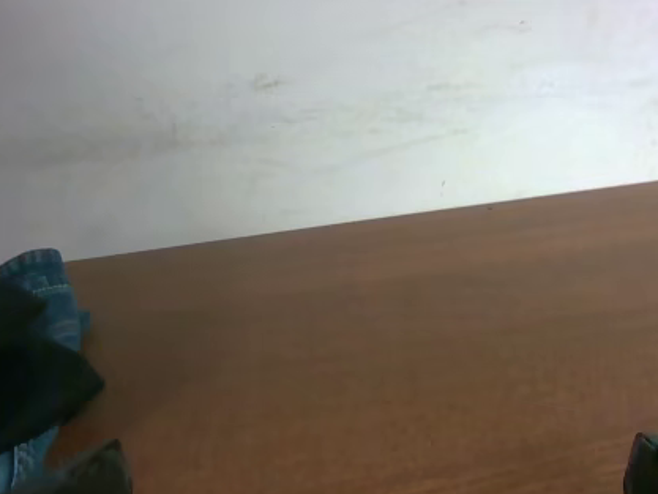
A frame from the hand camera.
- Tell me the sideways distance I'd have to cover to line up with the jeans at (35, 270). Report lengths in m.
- The lateral move that lines the hand up with the jeans is 0.29 m left.
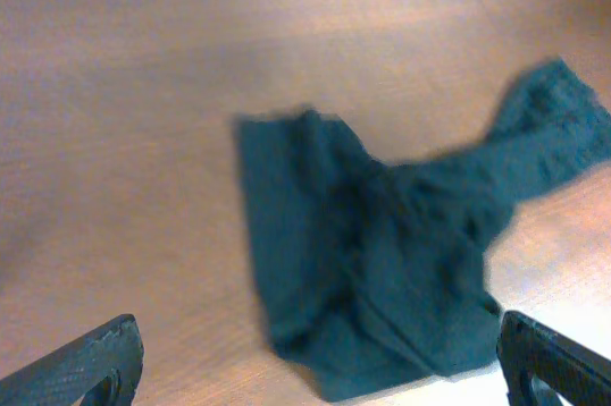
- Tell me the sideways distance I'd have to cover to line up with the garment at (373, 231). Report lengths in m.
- The lateral move that lines the hand up with the garment is 0.04 m right.
